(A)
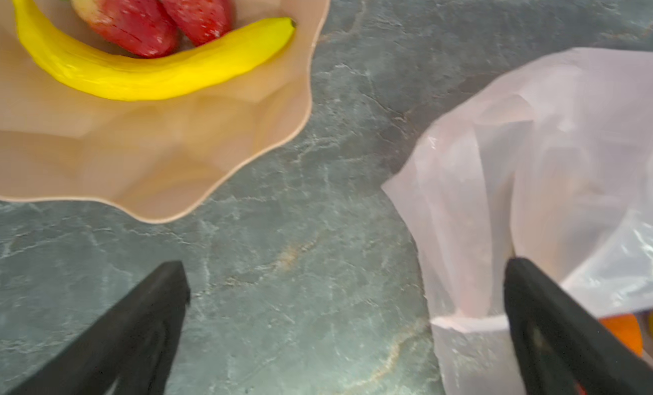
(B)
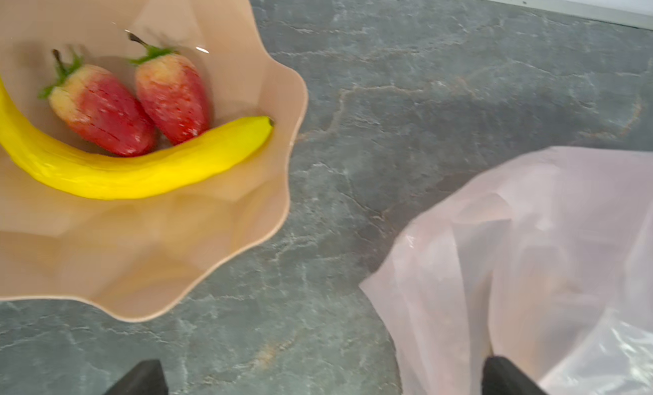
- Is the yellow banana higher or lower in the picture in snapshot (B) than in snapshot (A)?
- Lower
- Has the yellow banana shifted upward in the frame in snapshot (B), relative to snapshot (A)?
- No
